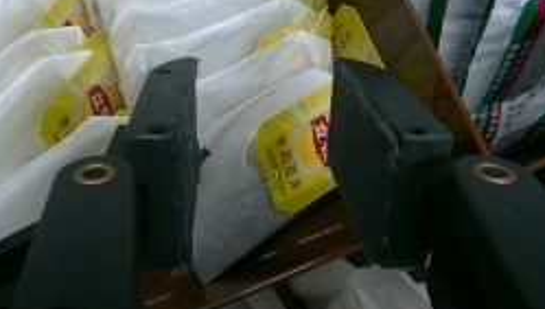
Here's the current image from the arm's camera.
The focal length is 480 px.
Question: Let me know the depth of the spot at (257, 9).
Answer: 12 cm.

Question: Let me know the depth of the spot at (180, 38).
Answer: 11 cm.

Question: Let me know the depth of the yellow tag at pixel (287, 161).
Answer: 11 cm.

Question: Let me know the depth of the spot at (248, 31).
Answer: 12 cm.

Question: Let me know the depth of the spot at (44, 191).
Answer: 10 cm.

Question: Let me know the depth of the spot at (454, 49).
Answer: 12 cm.

